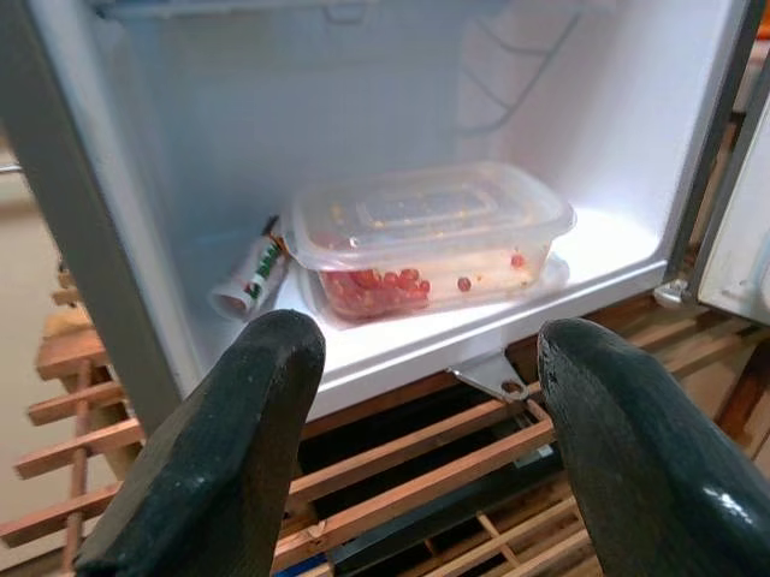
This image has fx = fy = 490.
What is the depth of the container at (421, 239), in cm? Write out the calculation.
Real size ≈ 19.6 cm
Endpoints: (295, 257), (573, 219)
Size in pixels = √((573 − 295)² + (257 − 219)²) = 281 px
Distance from the camera = focal length × real size / size in pixels = 490 × 19.6 / 281 = 34.2 cm
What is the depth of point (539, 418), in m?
0.33
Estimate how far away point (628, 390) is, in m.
0.07
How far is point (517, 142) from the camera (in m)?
0.50
